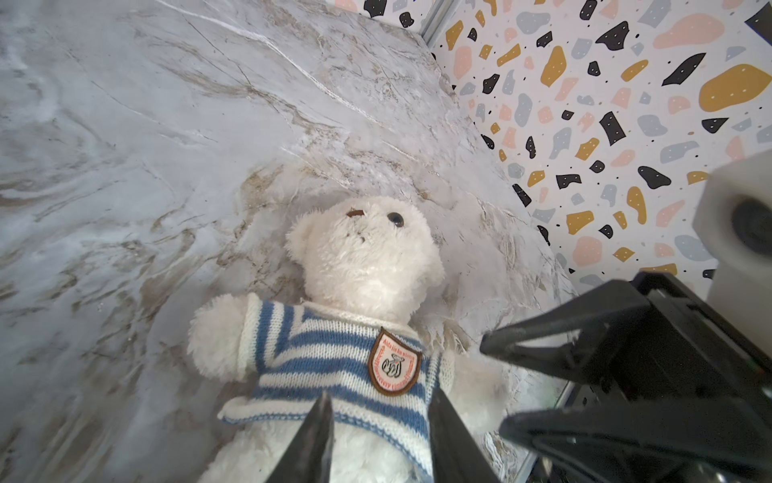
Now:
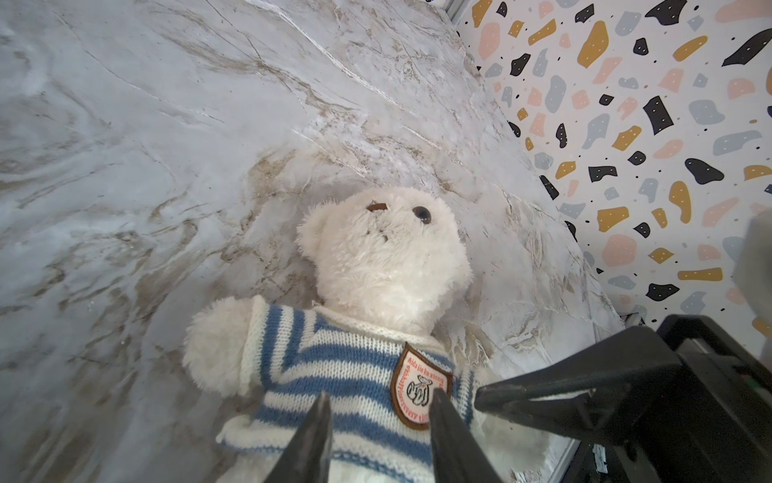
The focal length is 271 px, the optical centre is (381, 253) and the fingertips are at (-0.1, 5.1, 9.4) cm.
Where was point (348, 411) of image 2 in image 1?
[331, 383]
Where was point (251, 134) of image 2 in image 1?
[242, 152]
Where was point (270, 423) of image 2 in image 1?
[265, 398]
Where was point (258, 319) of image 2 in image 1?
[253, 312]
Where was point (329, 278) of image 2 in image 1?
[315, 276]
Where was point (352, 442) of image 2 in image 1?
[334, 403]
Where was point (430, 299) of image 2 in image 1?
[404, 292]
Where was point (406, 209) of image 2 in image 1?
[381, 215]
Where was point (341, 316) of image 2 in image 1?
[326, 308]
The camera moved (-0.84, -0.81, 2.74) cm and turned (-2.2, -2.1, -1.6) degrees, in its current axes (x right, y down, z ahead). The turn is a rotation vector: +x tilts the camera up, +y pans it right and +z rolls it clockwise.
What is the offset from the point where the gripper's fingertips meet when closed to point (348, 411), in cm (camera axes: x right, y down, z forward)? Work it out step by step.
Same point in image 1: (331, 383)
Lens distortion: small
With the camera's turn undone = (331, 383) rotated by (2.2, 2.1, 1.6) degrees = (339, 368)
Shift in y = 368 - 411 = -43 px
Pixels from centre = 368 - 253 = 115 px
Depth = (focal length × move down - pixels from centre × move ahead) / shift = (271 × (-0.81) - 115 × 2.74) / (-43) = (-219.51 - 315.1) / (-43) = -534.61 / (-43) = 12.4 cm
Right of the camera ≈ -1.5 cm
Down from the camera ≈ 6.7 cm
Offset = (right, down, depth) - fingertips = (-1.5, 6.7, 12.4) - (-0.1, 5.1, 9.4) = (-1.4, 1.6, 3.0) cm
Would the fingertips close on that exact spot? no
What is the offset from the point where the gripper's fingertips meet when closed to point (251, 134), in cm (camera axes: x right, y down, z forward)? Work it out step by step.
Same point in image 1: (242, 152)
Lens distortion: small
With the camera's turn undone = (242, 152) rotated by (2.2, 2.1, 1.6) degrees = (255, 138)
Shift in x = 255 - 251 = 4 px, too small to triangulate
Depth by eye ≈ 25.7 cm
Right of the camera ≈ -12.3 cm
Down from the camera ≈ -10.6 cm
Offset = (right, down, depth) - fingertips = (-12.3, -10.6, 25.7) - (-0.1, 5.1, 9.4) = (-12.2, -15.7, 16.3) cm
Would the fingertips close on that exact spot? no
